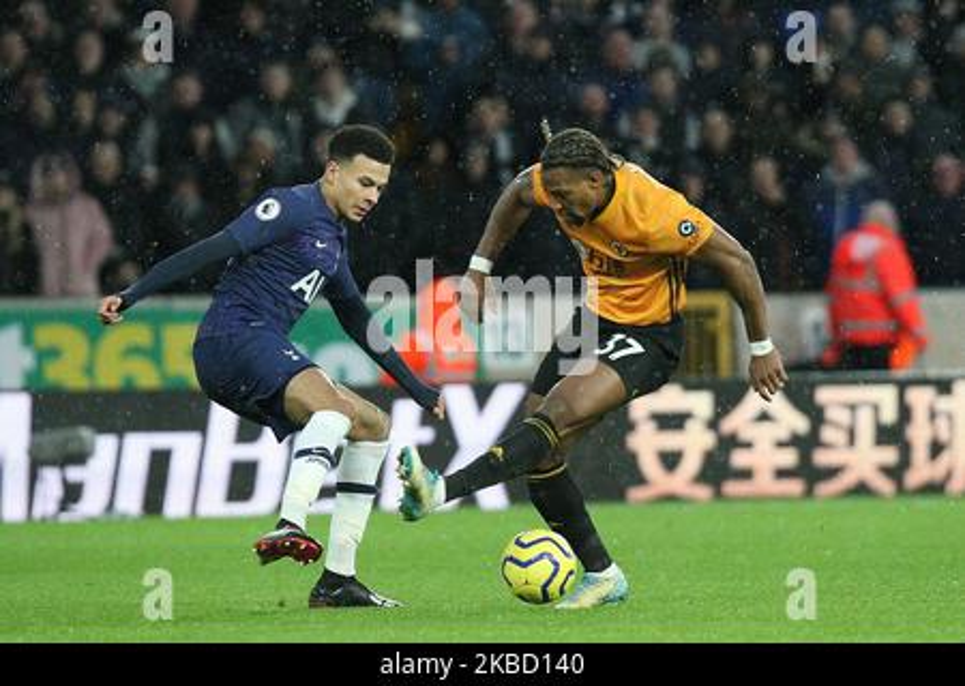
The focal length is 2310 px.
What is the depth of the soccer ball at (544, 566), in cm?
821.9
